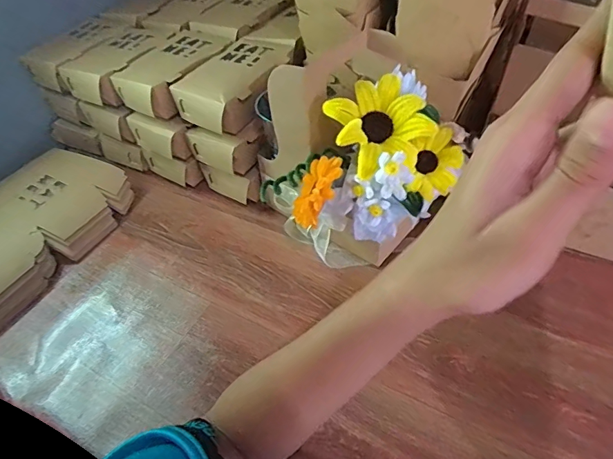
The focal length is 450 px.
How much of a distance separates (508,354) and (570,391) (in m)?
0.06

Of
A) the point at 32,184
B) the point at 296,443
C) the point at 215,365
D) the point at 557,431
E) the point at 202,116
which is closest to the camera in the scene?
the point at 296,443

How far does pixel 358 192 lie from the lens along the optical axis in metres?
0.44

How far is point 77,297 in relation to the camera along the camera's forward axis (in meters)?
0.53

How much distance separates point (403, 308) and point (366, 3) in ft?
1.33

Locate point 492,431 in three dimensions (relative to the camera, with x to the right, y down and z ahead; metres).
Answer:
(0.163, 0.178, 0.396)

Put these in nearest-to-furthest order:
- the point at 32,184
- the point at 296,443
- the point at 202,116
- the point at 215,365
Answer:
the point at 296,443, the point at 215,365, the point at 202,116, the point at 32,184

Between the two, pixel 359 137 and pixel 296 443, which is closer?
pixel 296 443

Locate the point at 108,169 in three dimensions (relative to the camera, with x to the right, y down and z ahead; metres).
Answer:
(-0.289, -0.087, 0.635)

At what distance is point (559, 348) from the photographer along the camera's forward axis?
0.45 m

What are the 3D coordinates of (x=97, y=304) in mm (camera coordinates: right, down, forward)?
(-250, 90, 517)

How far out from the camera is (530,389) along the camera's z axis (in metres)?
0.42

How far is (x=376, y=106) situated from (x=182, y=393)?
34.5cm

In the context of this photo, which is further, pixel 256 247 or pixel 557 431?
pixel 256 247

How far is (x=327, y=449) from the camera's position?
0.39 m

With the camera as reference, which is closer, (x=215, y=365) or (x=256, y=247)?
(x=215, y=365)

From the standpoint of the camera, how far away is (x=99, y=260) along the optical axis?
0.57m

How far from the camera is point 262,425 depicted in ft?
1.04

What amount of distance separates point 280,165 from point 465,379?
299 mm

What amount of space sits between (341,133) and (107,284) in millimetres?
345

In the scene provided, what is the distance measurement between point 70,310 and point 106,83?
300 millimetres

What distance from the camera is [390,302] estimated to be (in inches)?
9.01

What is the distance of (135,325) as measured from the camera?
500 mm
